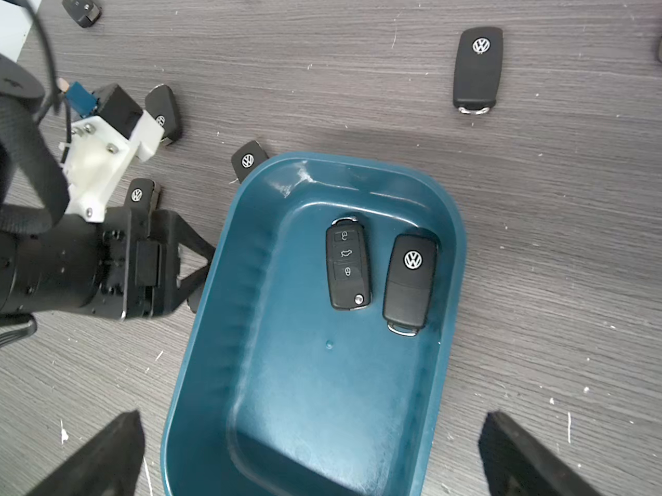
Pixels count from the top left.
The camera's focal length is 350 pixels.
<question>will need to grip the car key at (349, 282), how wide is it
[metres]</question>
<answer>The estimated width of the car key at (349, 282) is 0.033 metres.</answer>
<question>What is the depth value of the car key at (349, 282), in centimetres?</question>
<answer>The depth of the car key at (349, 282) is 26.7 centimetres.</answer>
